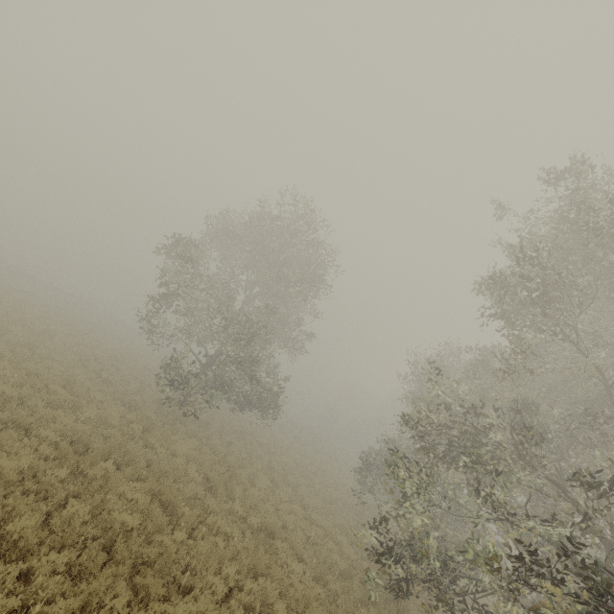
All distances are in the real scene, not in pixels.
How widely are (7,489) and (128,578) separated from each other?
3111mm

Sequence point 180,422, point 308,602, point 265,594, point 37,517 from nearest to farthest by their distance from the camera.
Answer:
point 37,517 → point 265,594 → point 308,602 → point 180,422

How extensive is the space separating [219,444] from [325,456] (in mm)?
22098

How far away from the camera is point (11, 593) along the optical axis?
4762 mm

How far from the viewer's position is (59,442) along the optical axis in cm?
886

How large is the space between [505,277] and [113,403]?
17387 millimetres

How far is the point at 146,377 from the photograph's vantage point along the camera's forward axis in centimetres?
2447

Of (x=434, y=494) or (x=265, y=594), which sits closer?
(x=265, y=594)

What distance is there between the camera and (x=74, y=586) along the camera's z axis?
5.48 meters

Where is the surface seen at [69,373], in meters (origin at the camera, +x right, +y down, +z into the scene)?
(-11.90, 3.34, 15.39)

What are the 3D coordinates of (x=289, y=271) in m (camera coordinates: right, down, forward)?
(-1.36, -2.69, 23.59)

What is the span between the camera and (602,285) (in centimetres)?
960

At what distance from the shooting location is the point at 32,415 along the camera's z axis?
32.9 ft

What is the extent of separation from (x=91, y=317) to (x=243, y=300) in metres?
28.9

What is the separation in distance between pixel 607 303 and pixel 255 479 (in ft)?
53.4

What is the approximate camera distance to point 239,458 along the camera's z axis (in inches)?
674

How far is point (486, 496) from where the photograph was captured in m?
7.63

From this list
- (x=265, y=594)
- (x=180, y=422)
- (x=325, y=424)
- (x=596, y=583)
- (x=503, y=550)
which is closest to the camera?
(x=596, y=583)

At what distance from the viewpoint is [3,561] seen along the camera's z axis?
5121mm

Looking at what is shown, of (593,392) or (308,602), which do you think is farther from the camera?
(593,392)

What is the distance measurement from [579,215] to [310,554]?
14.0 metres

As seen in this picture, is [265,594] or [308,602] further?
[308,602]
